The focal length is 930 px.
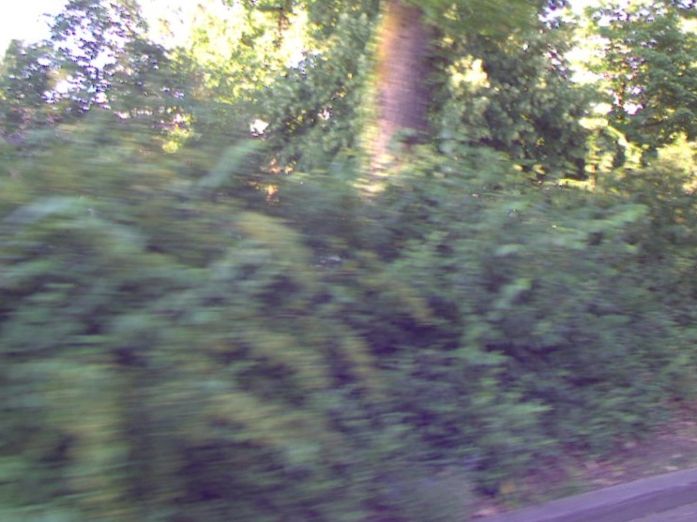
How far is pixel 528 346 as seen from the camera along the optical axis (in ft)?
18.8

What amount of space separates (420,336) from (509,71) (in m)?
18.2

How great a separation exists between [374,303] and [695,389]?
3.14 meters

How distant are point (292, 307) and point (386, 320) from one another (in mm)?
655

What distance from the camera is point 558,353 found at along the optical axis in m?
5.83

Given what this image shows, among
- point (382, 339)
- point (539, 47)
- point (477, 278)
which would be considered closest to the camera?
point (382, 339)

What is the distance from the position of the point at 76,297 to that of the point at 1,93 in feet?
77.7

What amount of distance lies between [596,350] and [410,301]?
58.7 inches

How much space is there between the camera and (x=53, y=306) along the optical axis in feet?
13.1

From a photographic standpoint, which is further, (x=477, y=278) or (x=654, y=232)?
(x=654, y=232)

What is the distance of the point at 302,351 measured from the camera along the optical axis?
4600mm

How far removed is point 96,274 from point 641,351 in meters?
4.30

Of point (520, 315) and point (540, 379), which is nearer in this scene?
point (520, 315)

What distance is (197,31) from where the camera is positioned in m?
5.32

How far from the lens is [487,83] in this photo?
21506mm

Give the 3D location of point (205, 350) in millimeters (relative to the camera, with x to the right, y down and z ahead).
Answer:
(-705, 424, 4523)

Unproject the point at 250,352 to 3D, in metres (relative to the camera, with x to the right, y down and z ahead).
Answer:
(-0.49, 0.44, 4.60)

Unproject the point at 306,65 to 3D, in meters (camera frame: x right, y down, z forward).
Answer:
(-1.02, -4.46, 21.89)

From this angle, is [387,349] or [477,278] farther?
[477,278]

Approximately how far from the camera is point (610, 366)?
6.57m

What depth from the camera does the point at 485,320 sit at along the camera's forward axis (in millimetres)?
5756

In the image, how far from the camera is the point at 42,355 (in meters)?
3.82

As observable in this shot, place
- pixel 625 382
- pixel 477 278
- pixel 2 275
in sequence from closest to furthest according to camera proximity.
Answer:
pixel 2 275
pixel 477 278
pixel 625 382
